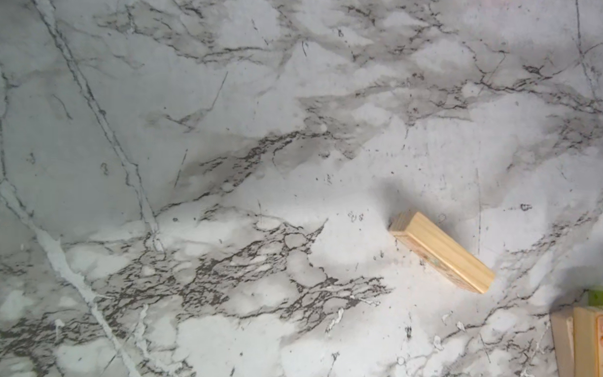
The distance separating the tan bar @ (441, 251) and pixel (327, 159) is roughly 0.084 m.
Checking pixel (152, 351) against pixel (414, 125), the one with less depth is pixel (152, 351).
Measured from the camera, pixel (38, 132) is 0.195 m away.
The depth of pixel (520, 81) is 0.225 m.
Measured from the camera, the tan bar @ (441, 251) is 0.175 m away.
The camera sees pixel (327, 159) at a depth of 0.206 m.
